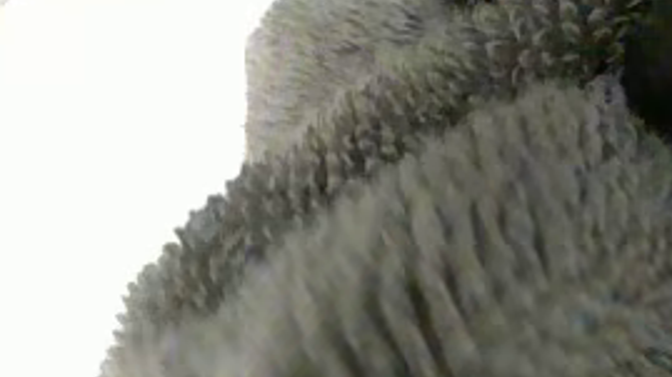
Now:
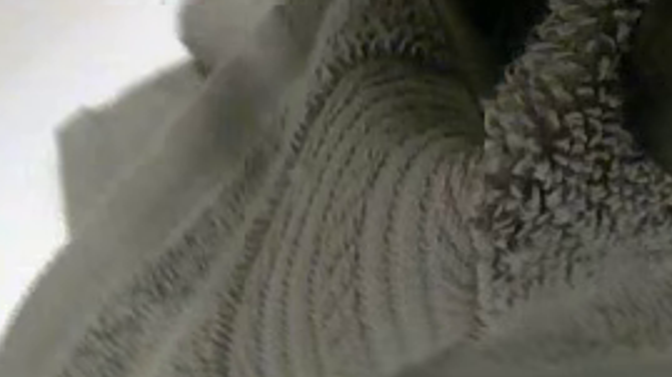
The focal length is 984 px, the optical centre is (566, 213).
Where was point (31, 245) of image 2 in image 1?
out of view
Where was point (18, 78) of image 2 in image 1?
out of view
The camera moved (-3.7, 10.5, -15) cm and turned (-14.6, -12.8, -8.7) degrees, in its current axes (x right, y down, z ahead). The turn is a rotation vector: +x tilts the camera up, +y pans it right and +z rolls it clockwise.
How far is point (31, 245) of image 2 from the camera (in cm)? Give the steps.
Same point in image 1: out of view, so can't triangulate
Estimated depth ~ 37.3 cm
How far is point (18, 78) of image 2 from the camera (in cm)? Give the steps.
Same point in image 1: out of view, so can't triangulate
Estimated depth ~ 50.3 cm
